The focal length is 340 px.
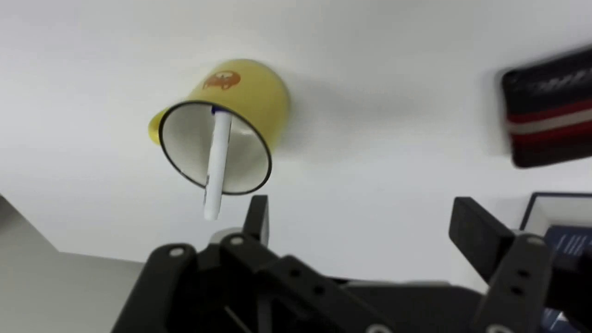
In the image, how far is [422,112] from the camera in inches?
12.32

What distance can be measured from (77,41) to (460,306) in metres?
0.391

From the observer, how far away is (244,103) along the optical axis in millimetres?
264

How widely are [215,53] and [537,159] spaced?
0.997 ft

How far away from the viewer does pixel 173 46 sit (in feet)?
1.041

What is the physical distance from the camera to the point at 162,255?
0.105 meters

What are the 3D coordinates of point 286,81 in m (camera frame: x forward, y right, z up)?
(0.319, -0.011, 0.082)

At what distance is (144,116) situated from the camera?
0.386m

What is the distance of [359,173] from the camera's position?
379 mm

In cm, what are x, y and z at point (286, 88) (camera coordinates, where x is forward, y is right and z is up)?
(32.4, -1.1, 7.6)

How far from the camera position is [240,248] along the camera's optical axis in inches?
4.40

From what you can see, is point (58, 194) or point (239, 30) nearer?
point (239, 30)

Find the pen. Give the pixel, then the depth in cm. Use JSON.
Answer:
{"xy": [217, 159], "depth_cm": 26.3}

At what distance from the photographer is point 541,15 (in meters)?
0.242

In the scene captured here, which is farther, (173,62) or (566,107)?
(173,62)

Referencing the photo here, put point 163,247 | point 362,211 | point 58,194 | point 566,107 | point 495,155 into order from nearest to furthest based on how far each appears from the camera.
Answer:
1. point 163,247
2. point 566,107
3. point 495,155
4. point 362,211
5. point 58,194

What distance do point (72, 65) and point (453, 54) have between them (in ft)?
1.216

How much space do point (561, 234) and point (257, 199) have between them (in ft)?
1.188
